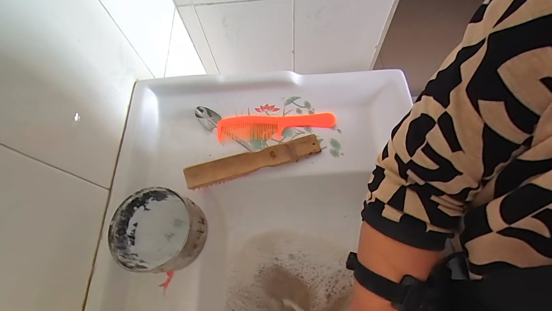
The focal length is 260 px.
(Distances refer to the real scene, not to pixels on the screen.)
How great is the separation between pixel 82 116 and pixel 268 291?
389 millimetres

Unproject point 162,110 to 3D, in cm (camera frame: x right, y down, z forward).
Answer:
(-19.5, -7.7, 45.3)

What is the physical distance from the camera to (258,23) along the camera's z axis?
0.707 meters

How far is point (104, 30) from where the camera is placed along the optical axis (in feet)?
1.247

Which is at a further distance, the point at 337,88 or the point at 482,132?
the point at 337,88

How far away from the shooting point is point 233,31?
0.733 m

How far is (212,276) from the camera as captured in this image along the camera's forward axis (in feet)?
1.523

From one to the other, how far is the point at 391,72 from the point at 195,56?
0.562 metres

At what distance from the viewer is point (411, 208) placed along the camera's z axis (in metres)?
0.251

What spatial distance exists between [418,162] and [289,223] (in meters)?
0.288

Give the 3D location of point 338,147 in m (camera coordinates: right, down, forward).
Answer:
(0.101, -0.013, 0.429)

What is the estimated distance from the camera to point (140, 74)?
466mm

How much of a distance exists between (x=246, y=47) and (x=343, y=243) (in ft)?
2.005

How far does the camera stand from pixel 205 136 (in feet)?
1.479

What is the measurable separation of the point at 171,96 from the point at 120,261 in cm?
26.9

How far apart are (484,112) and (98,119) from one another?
439mm

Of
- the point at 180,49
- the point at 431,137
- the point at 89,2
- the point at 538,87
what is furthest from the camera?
the point at 180,49

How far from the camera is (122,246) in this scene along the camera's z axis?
0.340 metres

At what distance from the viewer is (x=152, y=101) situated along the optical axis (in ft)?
1.474

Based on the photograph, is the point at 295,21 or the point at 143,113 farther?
the point at 295,21

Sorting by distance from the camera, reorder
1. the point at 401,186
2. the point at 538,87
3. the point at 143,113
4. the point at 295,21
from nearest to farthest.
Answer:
the point at 538,87
the point at 401,186
the point at 143,113
the point at 295,21

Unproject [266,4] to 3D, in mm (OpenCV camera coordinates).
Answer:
(-22, -363, 635)

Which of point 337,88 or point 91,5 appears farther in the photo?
point 337,88
